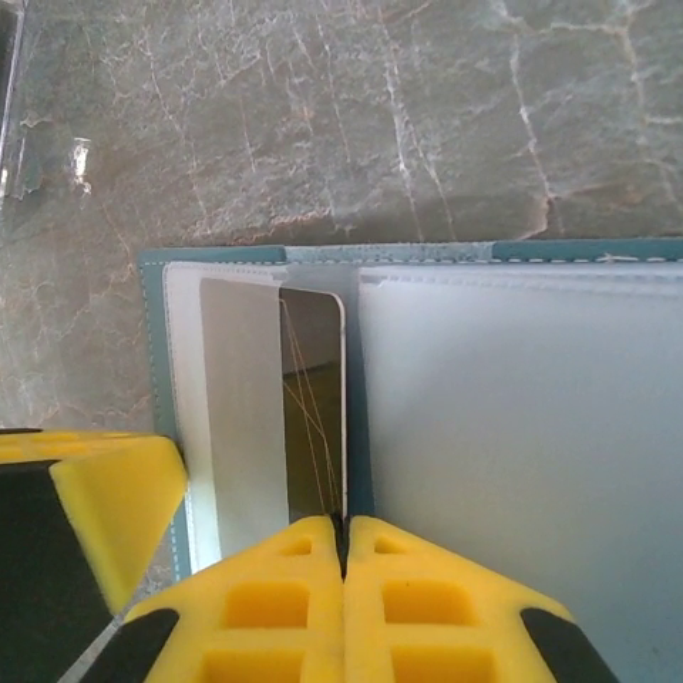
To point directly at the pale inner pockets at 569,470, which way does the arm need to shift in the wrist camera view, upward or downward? Head up to aim at the pale inner pockets at 569,470.
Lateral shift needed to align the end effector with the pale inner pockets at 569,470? Approximately 0.030 m right.
